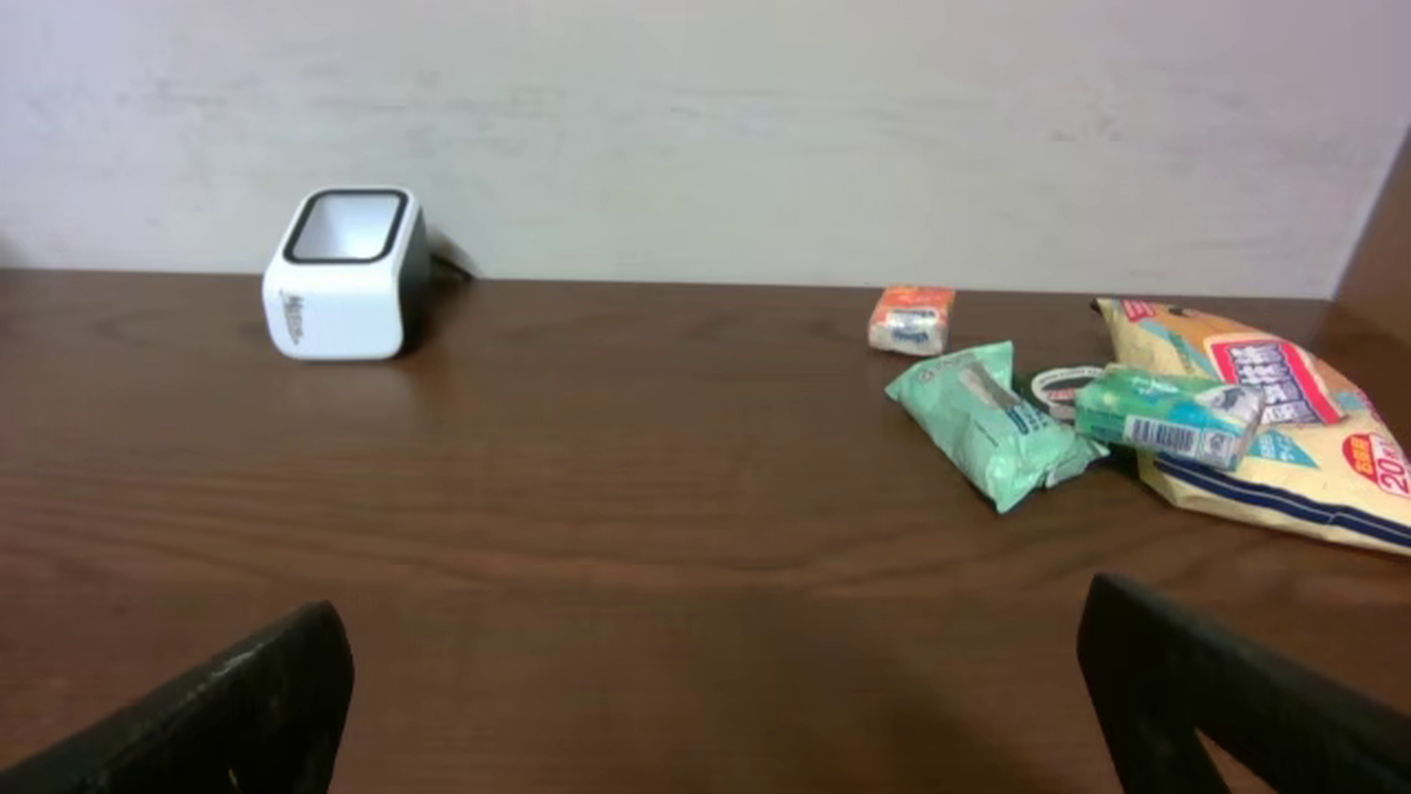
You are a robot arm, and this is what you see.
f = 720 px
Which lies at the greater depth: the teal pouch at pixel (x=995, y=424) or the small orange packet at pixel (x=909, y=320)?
the small orange packet
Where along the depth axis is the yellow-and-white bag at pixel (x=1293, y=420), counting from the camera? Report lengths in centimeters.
approximately 38 centimeters
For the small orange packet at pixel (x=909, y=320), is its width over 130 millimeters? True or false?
false
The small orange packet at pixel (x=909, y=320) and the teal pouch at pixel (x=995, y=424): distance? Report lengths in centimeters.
approximately 14 centimeters
